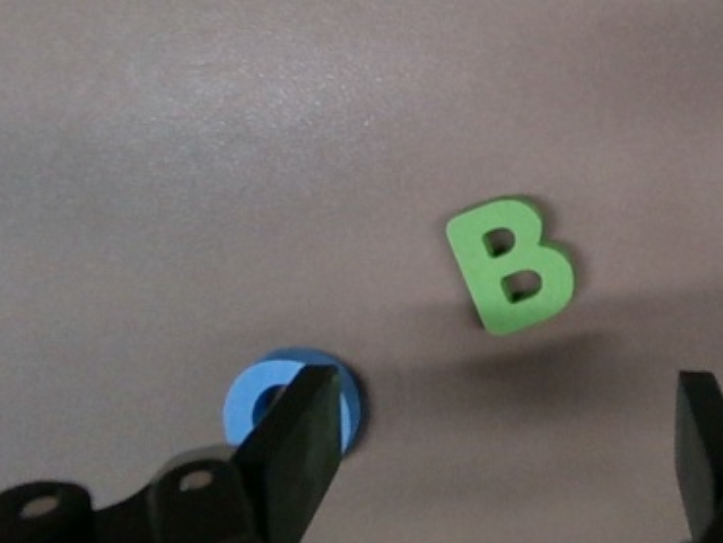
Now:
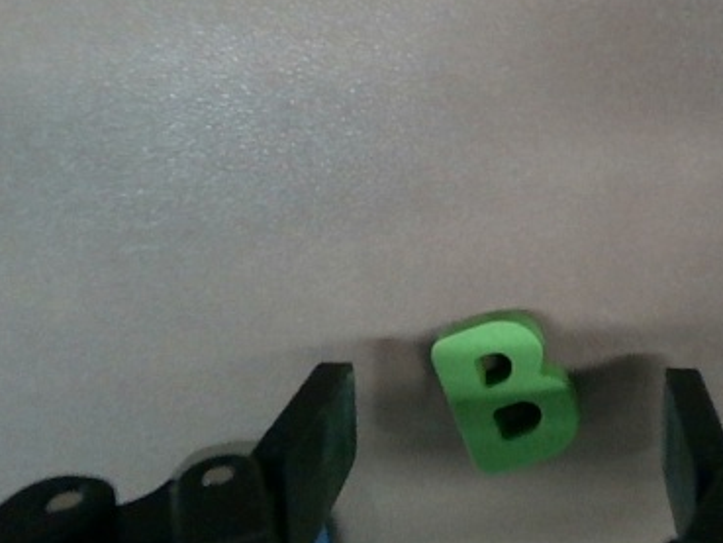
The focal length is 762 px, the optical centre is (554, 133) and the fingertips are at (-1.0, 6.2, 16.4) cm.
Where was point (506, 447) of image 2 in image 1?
[512, 309]
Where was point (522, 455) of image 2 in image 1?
[526, 316]
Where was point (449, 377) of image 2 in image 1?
[461, 249]
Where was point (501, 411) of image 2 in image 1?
[506, 278]
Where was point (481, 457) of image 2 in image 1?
[490, 317]
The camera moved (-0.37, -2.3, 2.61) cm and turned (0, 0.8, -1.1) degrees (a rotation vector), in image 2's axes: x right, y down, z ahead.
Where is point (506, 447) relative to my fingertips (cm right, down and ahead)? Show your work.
Same point in image 1: (512, 309)
Lens distortion: small
With the camera's turn undone = (512, 309) rotated by (0, -0.8, 1.1) degrees = (498, 308)
Shift in y = 308 - 447 = -139 px
Pixels from centre = 308 - 133 = 175 px
Depth = (focal length * move down - pixels from centre * move ahead) / shift = (762 * (-2.3) - 175 * 2.61) / (-139) = (-1752.6 - 456.75) / (-139) = -2209.35 / (-139) = 15.9 cm
Right of the camera = (x - centre x) * depth / focal length = (506 - 554) * 15.9 / 762 = -1.0 cm
Down from the camera = (y - centre y) * depth / focal length = (447 - 133) * 15.9 / 762 = 6.6 cm
From the fingertips = (right, down, depth) - fingertips = (-1.0, 6.6, 15.9) - (-1.0, 6.2, 16.4) = (0.0, 0.4, -0.5) cm
If I closed now, would that point be between the fingertips? yes
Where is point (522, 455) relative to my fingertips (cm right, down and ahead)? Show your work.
Same point in image 1: (526, 316)
Lens distortion: small
With the camera's turn undone = (526, 316) rotated by (0, -0.8, 1.1) degrees = (512, 315)
Shift in y = 315 - 455 = -140 px
Pixels from centre = 315 - 133 = 182 px
Depth = (focal length * move down - pixels from centre * move ahead) / shift = (762 * (-2.3) - 182 * 2.61) / (-140) = (-1752.6 - 475.02) / (-140) = -2227.62 / (-140) = 15.9 cm
Right of the camera = (x - centre x) * depth / focal length = (522 - 554) * 15.9 / 762 = -0.7 cm
Down from the camera = (y - centre y) * depth / focal length = (455 - 133) * 15.9 / 762 = 6.7 cm
From the fingertips = (right, down, depth) - fingertips = (-0.7, 6.7, 15.9) - (-1.0, 6.2, 16.4) = (0.3, 0.5, -0.5) cm
If I closed now, would that point be between the fingertips? yes
